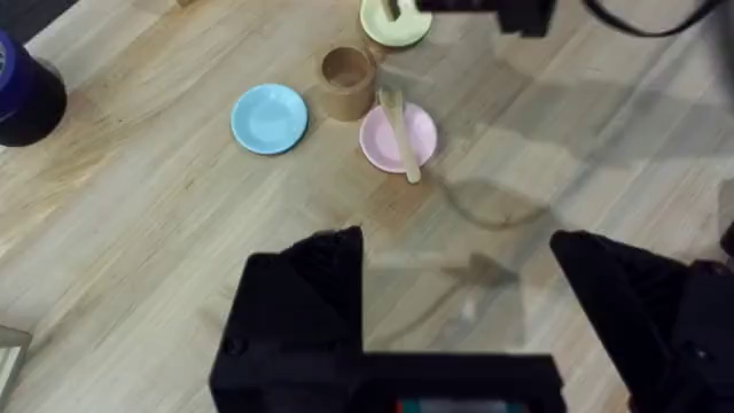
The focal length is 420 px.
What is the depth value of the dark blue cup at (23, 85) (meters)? Approximately 0.396m.
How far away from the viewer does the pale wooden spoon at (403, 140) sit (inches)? The depth is 16.8in.
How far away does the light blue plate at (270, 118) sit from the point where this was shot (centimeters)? That's 44.3cm.
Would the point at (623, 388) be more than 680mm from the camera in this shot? nope
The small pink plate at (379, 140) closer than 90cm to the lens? yep
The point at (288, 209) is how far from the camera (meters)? The point at (288, 209) sits about 0.424m away.
